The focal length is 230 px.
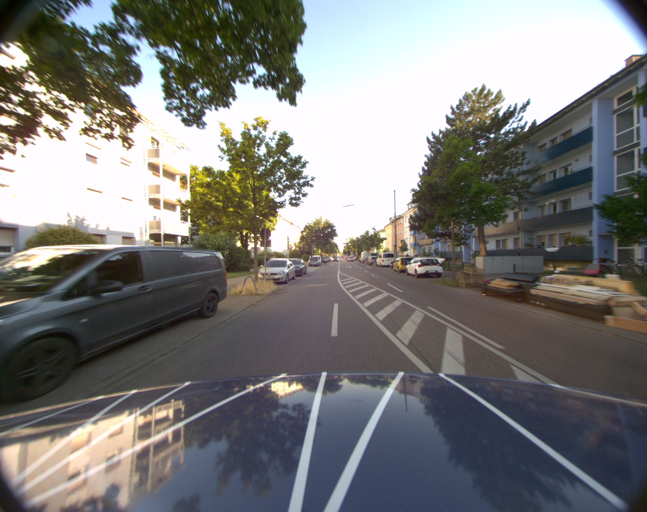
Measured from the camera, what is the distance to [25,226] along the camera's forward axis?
11.2 meters

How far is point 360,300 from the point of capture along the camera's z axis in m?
8.42

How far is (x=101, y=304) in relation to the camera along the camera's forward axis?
3.21 m

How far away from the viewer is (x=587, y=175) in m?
15.9

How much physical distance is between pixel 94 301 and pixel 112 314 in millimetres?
440

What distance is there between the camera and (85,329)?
3141 millimetres

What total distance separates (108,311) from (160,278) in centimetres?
115

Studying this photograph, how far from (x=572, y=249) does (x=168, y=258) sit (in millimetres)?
25003

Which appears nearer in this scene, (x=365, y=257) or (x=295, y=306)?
(x=295, y=306)

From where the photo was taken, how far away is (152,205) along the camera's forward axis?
59.6 ft

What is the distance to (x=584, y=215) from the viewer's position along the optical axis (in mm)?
16100

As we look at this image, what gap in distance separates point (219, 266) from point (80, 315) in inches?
142

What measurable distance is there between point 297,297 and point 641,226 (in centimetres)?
1384

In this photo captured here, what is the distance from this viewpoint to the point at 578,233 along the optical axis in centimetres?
1771

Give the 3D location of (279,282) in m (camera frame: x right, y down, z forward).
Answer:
(-2.53, 1.36, 12.75)

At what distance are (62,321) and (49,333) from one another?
0.19 m

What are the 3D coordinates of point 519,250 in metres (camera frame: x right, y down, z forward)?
(18.99, -0.80, 22.12)

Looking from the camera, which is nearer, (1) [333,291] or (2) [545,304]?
(2) [545,304]

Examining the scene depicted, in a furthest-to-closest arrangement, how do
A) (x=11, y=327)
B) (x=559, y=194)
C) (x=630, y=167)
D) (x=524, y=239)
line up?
1. (x=524, y=239)
2. (x=559, y=194)
3. (x=630, y=167)
4. (x=11, y=327)

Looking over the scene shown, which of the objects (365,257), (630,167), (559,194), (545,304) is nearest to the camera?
(545,304)

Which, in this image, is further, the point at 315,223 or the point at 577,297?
the point at 315,223

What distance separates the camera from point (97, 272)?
11.3 feet

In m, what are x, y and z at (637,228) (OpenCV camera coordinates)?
(12.08, -1.14, 8.78)
